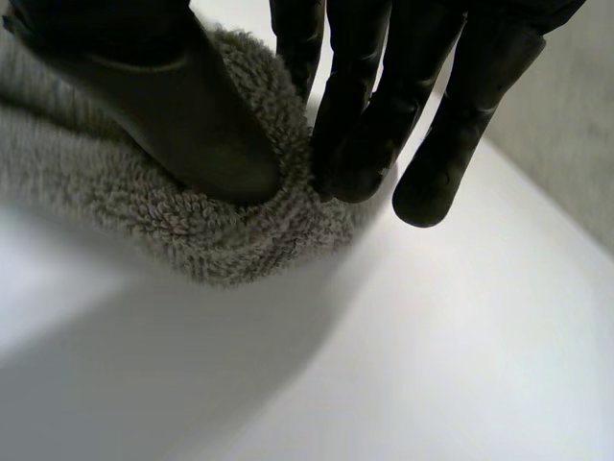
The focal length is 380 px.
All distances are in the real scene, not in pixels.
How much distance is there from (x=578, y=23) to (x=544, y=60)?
0.054 metres

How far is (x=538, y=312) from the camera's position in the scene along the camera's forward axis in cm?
38.1

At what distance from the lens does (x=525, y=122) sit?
0.576 metres

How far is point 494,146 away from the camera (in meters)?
0.602

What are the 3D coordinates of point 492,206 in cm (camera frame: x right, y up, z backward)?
(23.0, 2.5, -45.8)

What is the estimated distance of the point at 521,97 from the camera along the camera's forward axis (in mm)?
567

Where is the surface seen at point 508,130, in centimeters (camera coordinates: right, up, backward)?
(32.3, 15.3, -59.0)

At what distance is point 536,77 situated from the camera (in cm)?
54.8

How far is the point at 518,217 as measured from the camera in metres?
0.479

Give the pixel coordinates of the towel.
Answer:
(230, 230)

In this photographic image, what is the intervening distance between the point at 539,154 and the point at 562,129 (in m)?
0.045

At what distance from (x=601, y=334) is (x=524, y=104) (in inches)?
13.43

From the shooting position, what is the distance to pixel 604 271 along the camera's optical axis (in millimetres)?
521

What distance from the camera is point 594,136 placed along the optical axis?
1.757ft

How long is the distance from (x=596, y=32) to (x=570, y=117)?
10.9 cm
